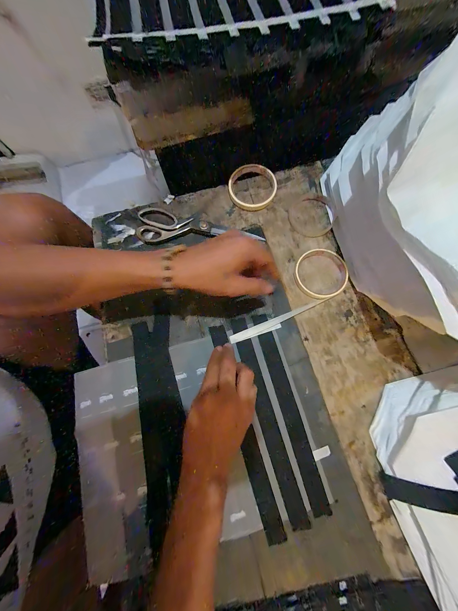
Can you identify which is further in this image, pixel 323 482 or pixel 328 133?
pixel 328 133

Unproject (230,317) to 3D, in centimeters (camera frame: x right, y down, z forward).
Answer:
(0.3, 2.1, 33.9)

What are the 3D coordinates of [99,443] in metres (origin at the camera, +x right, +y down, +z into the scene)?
(-0.179, 0.190, 0.281)

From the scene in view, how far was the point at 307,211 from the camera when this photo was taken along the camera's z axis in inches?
15.12

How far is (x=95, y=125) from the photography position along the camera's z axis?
786 millimetres

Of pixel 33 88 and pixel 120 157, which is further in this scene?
pixel 120 157

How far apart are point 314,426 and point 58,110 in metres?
1.224

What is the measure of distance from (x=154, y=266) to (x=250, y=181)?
0.293 m

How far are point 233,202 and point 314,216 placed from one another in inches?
6.09

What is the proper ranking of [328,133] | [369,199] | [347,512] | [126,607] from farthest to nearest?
[328,133], [369,199], [347,512], [126,607]

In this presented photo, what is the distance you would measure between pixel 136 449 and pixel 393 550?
0.353 metres

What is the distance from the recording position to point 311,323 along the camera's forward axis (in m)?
0.335

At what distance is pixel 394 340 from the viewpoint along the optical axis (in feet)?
1.067

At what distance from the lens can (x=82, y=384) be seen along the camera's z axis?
30.9cm

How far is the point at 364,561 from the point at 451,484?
0.474 feet

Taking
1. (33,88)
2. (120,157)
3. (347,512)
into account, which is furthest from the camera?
(120,157)

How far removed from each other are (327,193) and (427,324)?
270mm

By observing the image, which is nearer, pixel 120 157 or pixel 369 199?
pixel 369 199

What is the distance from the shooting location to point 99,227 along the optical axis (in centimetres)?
38.5

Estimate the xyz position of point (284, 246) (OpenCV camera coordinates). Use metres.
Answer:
(0.102, -0.107, 0.372)

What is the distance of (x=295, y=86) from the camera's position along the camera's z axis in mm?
324

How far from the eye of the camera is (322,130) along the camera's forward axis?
385mm

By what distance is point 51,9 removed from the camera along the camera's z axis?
17.53 inches
